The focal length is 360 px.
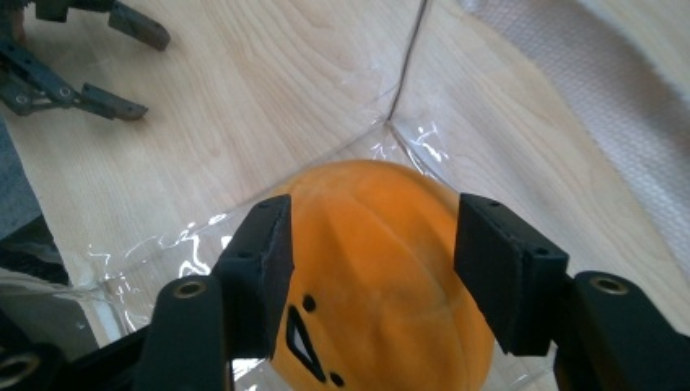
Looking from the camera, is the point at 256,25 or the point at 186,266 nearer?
the point at 186,266

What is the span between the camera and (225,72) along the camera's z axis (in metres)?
0.281

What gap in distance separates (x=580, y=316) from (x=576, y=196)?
0.755ft

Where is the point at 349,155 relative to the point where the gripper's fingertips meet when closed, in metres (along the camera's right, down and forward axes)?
(-0.005, -0.036, 0.150)

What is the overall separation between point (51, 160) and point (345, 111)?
0.224 meters

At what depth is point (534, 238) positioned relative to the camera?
0.250ft

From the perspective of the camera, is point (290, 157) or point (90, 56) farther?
point (90, 56)

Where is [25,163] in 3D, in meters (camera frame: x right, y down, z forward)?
(-0.238, -0.023, 0.261)

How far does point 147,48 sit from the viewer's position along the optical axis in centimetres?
28.7

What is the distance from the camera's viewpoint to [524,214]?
25.1cm

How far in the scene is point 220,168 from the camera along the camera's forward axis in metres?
0.260

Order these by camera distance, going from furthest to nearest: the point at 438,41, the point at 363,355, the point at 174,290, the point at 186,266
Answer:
1. the point at 438,41
2. the point at 186,266
3. the point at 363,355
4. the point at 174,290

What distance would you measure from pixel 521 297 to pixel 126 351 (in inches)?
3.01

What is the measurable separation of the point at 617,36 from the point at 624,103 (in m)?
0.020

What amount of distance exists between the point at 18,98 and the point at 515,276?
0.281m

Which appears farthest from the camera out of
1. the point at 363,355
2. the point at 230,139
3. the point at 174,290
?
the point at 230,139

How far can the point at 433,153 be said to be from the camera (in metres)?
0.263

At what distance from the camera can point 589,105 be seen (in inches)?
4.33

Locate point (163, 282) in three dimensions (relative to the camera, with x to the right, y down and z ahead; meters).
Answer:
(-0.123, 0.059, 0.240)

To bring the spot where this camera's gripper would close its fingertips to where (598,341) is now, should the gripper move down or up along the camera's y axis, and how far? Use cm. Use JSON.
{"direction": "down", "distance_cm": 1.7}

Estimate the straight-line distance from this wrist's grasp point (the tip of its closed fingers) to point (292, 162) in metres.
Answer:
0.160

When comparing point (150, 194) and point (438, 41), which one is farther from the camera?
point (438, 41)

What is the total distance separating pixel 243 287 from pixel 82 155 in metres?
0.265

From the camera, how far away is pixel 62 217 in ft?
0.824

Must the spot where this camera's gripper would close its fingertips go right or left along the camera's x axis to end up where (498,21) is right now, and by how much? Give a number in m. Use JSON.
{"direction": "right", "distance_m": 0.040}

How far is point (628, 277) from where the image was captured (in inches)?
9.40

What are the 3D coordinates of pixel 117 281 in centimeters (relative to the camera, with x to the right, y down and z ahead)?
(-15.5, 5.9, 24.0)
